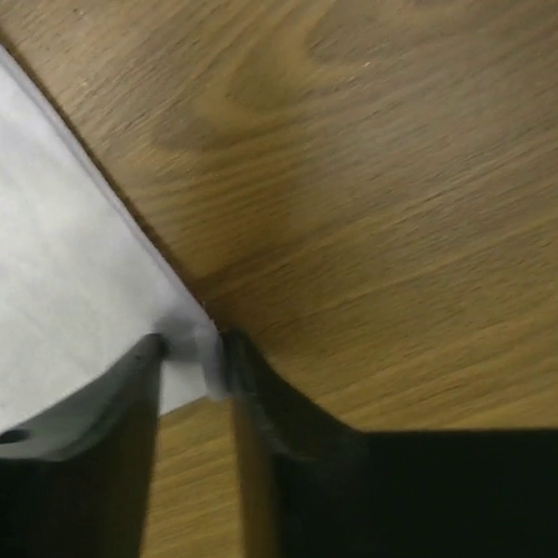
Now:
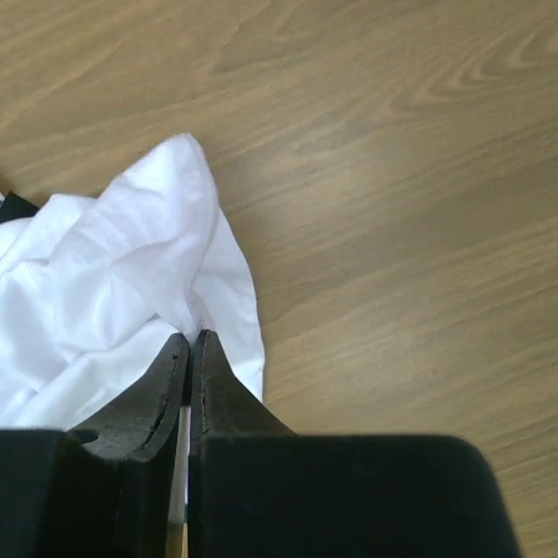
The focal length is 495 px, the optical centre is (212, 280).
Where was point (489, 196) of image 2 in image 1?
out of view
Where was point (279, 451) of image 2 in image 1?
on the gripper
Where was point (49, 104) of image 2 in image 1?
out of view
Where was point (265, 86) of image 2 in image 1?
out of view
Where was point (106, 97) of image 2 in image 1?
out of view
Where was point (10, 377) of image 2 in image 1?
out of view
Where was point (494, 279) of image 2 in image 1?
out of view
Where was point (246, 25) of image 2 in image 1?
out of view
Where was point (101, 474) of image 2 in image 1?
on the gripper
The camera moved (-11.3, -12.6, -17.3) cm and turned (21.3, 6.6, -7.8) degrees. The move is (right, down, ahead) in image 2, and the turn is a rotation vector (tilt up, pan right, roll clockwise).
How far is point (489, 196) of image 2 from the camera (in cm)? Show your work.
Match in image 1: out of view, so can't triangulate
Depth ≈ 27.1 cm
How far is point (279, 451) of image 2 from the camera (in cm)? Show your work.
Match in image 1: it moves with the camera, so can't triangulate
Depth ≈ 3.3 cm
